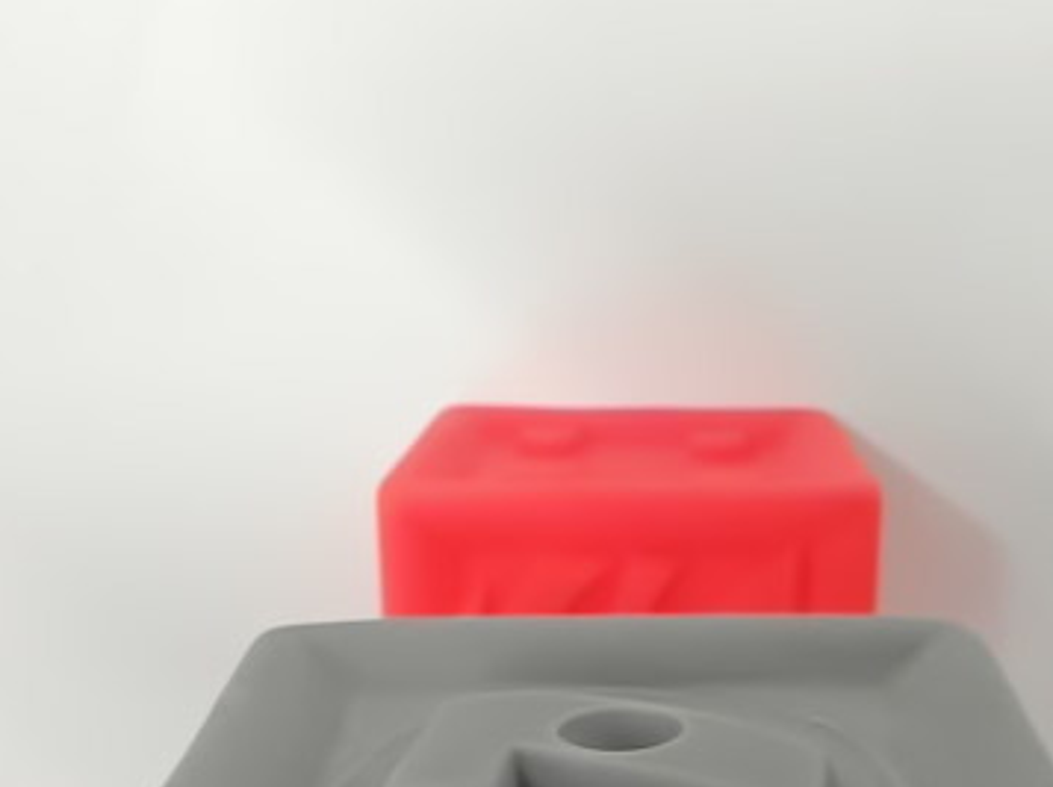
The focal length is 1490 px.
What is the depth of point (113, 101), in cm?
19.7
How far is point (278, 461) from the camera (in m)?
0.210
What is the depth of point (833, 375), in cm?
20.6
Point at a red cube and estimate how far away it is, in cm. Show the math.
Position in the image: (517, 508)
Edges: (379, 511), (877, 511)
Size in the image = 877 - 379 = 498 px
Physical size ≈ 5.3 cm
Distance = focal length * physical size / size in the image = 1490 * 5.3 / 498 = 15.9 cm
